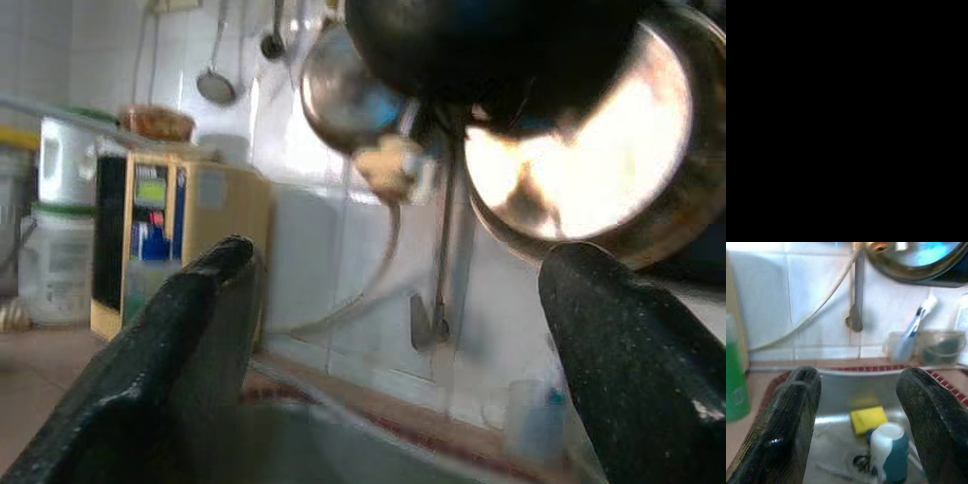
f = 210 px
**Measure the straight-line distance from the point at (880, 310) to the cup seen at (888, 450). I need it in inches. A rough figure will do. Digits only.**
14

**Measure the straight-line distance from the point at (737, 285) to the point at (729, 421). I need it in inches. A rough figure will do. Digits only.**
13

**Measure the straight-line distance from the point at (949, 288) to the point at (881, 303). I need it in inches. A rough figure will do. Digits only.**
8

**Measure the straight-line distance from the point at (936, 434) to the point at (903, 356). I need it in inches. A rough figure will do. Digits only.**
20

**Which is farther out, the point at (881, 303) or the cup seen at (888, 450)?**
point at (881, 303)

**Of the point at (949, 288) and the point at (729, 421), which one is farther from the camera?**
point at (949, 288)

